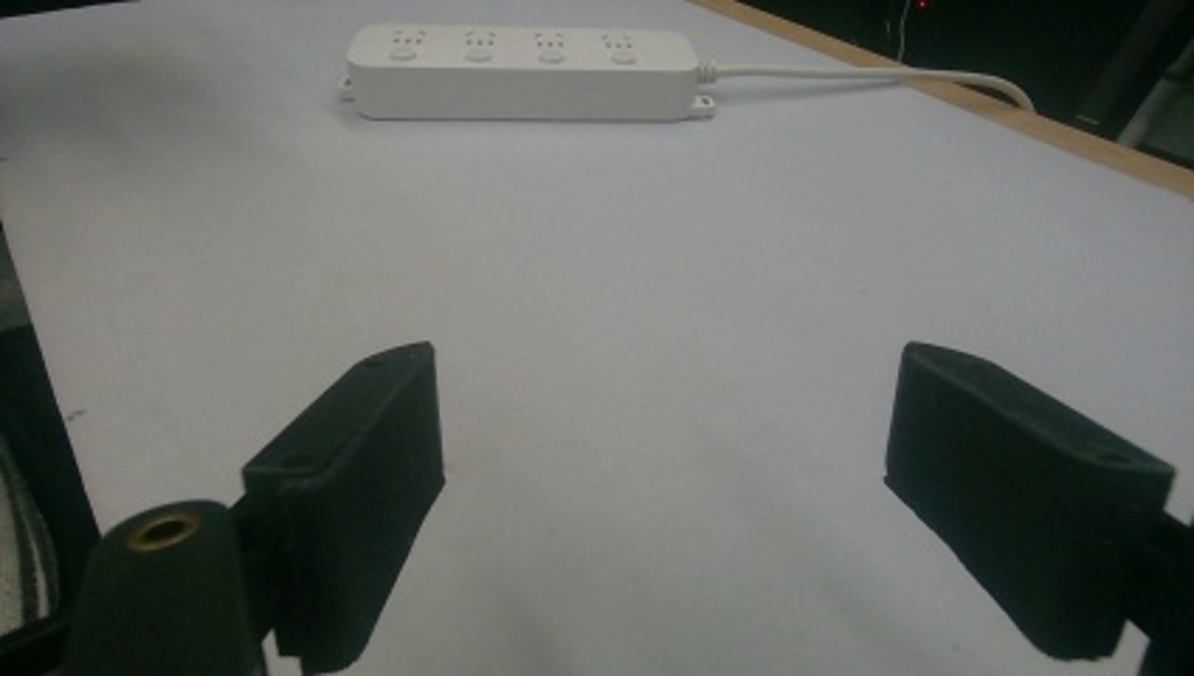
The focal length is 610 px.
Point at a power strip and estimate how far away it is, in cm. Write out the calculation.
Location: (429, 71)
Edge pixels: (350, 70), (696, 76)
Size in the image = sqrt((696 - 350)**2 + (76 - 70)**2) = 346 px
True size ~ 19.5 cm
Distance from the camera = focal length * true size / size in the image = 610 * 19.5 / 346 = 34.4 cm
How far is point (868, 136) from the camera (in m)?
0.38
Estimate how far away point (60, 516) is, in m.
0.17
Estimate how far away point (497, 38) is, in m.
0.37
